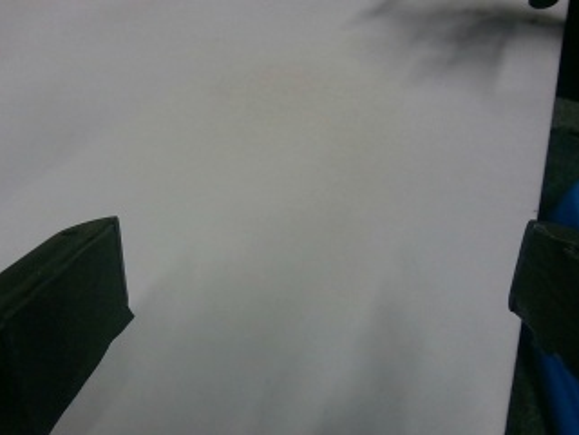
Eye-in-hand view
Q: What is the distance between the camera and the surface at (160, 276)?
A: about 17.5 cm
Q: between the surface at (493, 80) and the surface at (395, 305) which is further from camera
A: the surface at (493, 80)
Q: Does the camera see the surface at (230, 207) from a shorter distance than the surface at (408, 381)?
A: no
